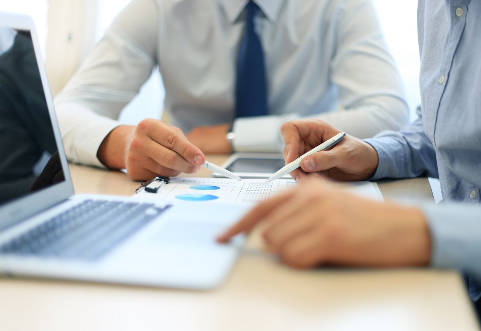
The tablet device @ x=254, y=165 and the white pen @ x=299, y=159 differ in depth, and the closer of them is the white pen.
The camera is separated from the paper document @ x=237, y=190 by 65.2 cm.
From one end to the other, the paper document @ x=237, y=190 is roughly 29.2 cm.
